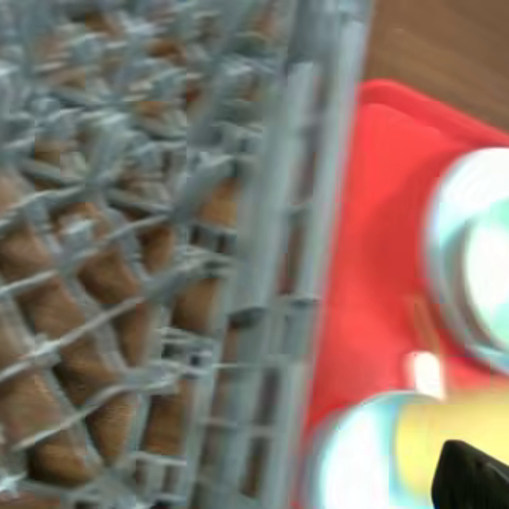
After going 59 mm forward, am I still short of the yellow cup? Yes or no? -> yes
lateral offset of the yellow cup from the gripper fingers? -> right by 155 mm
